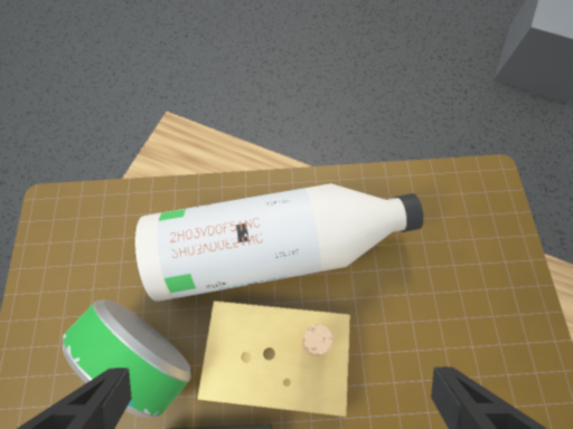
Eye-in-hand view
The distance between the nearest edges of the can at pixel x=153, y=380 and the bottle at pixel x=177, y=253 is 0.02 m.
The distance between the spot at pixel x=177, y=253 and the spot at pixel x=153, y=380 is 0.08 m.
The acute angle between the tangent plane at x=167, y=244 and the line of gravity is 86°.
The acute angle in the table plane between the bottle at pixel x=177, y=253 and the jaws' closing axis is 10°.
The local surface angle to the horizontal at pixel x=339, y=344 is 0°.
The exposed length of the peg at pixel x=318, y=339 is 0.05 m.
